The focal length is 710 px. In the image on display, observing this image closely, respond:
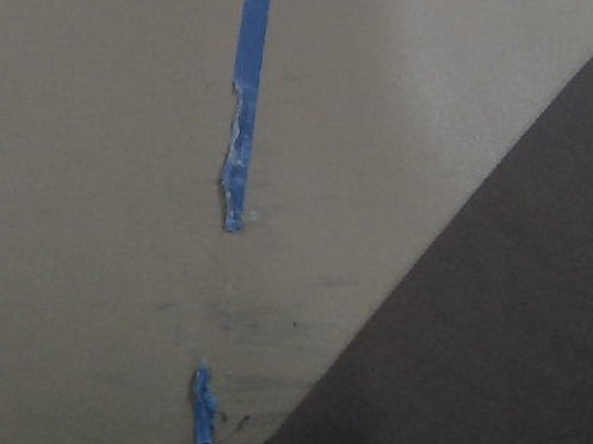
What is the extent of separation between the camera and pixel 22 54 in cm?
25.3

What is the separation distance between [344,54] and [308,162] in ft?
0.163

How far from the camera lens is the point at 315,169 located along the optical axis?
0.245m

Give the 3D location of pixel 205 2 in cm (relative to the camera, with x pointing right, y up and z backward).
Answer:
(-3.5, 8.5, -27.2)

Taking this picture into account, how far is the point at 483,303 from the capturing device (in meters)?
0.230

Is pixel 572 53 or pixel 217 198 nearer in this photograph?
pixel 217 198

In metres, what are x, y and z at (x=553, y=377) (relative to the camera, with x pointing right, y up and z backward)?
(0.078, -0.047, -0.222)

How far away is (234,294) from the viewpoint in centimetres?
22.3

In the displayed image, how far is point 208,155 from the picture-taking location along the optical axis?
24.3 cm

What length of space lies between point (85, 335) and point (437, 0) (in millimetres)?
184

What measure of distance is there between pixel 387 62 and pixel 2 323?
0.530 feet

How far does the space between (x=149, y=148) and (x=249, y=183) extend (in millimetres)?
36

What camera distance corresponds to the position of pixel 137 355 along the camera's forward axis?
0.694 ft

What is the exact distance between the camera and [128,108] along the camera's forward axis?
0.248 meters

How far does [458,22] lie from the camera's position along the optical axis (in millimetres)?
280

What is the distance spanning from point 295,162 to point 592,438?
12.5 centimetres

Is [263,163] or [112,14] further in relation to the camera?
[112,14]

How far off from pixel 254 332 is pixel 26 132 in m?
0.104

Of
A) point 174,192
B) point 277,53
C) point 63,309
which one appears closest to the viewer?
point 63,309

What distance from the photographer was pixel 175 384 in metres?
0.209

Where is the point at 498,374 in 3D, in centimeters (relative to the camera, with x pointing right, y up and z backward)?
(6.1, -4.6, -22.0)

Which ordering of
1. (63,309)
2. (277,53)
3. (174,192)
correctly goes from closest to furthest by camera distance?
(63,309)
(174,192)
(277,53)

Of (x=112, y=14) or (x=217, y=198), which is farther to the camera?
(x=112, y=14)
